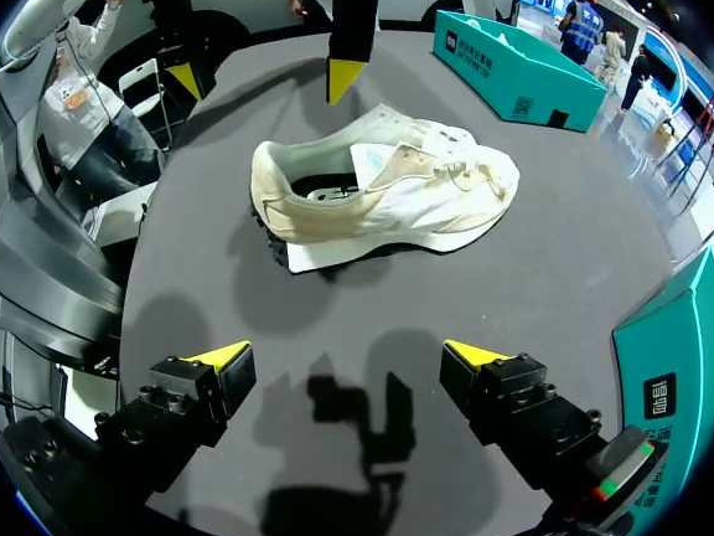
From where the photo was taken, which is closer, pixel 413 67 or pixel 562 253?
pixel 562 253

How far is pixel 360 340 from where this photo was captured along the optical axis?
0.230 metres

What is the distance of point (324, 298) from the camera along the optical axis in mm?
248

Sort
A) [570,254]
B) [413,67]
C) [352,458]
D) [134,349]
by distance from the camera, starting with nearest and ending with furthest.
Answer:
[352,458], [134,349], [570,254], [413,67]

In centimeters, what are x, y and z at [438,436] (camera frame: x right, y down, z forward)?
(7.3, 14.9, 19.0)

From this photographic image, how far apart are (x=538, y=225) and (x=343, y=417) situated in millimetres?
317

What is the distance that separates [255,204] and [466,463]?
29.7 cm

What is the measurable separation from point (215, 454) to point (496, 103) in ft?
2.177

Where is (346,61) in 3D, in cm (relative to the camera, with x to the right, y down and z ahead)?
(-0.4, -10.4, 10.3)

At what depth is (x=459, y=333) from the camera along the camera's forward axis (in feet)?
0.755

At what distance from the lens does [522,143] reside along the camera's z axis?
35.2 cm

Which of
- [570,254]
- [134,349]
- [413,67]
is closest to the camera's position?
[134,349]

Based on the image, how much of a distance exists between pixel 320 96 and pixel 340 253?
340 mm

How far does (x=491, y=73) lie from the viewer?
34.9 centimetres

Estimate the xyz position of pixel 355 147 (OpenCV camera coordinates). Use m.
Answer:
(-0.001, -0.107, 0.215)

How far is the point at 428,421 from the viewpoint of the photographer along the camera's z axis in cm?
19.7

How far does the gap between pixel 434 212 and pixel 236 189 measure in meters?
0.252

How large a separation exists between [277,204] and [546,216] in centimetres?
33.4

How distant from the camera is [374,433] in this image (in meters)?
0.194

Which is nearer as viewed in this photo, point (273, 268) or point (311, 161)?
point (311, 161)

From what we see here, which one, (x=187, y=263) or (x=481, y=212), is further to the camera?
(x=187, y=263)

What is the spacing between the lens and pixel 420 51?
0.532 meters

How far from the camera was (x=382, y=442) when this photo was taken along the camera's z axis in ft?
0.624
